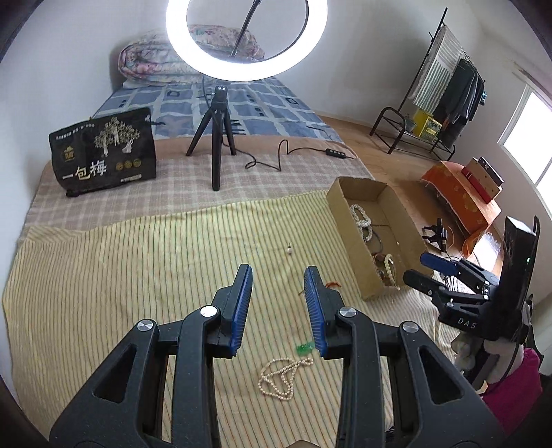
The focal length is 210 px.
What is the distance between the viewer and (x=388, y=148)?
1787 mm

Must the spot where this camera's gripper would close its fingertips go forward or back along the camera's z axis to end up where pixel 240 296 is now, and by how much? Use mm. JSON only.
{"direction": "back", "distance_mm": 38}

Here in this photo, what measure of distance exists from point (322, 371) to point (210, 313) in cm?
25.8

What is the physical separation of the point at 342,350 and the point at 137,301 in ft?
0.928

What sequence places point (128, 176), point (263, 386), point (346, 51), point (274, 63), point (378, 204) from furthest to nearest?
point (346, 51) → point (378, 204) → point (128, 176) → point (274, 63) → point (263, 386)

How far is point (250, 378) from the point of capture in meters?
0.213

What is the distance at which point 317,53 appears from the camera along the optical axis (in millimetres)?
1292

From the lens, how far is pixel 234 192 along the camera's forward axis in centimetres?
41.4

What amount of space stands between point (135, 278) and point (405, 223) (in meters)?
0.536

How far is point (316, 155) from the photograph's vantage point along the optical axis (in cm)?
59.2

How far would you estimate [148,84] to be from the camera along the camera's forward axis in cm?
74.3

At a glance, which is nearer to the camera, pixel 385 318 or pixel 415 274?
pixel 415 274

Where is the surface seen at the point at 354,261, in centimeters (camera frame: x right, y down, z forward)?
(14.0, 7.9, 36.2)

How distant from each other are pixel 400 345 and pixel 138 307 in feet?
0.983

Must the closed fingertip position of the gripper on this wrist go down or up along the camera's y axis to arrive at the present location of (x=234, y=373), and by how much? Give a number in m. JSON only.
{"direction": "down", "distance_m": 0.163}

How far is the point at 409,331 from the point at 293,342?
0.239m

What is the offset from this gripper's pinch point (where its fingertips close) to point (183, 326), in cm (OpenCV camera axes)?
(-3.5, 0.6, -6.4)

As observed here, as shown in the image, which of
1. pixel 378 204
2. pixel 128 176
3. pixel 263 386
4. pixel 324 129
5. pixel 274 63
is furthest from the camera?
pixel 324 129

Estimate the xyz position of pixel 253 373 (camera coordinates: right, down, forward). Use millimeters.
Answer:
(-31, 201, 218)

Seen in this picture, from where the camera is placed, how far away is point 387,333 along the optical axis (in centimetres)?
6.7

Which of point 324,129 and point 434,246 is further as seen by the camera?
point 434,246

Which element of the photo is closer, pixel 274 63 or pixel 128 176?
pixel 274 63

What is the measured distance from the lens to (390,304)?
33.3cm

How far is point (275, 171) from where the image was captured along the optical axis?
0.497m

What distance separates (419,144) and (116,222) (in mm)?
3029

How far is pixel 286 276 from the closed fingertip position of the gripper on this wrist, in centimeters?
20.3

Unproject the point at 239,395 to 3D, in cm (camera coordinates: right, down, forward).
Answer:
(-4.7, 22.5, 19.4)
